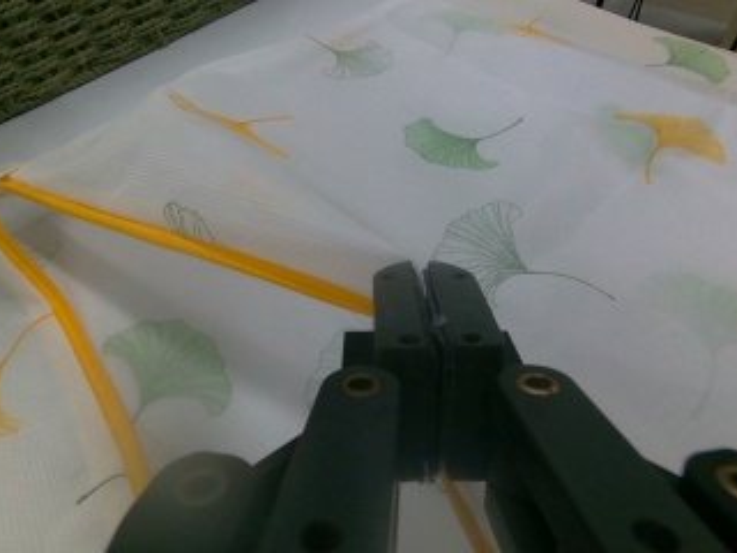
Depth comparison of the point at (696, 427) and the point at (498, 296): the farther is the point at (498, 296).
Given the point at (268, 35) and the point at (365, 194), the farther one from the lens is the point at (268, 35).
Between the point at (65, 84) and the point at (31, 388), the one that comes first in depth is the point at (31, 388).
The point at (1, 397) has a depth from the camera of 17.5 centimetres.
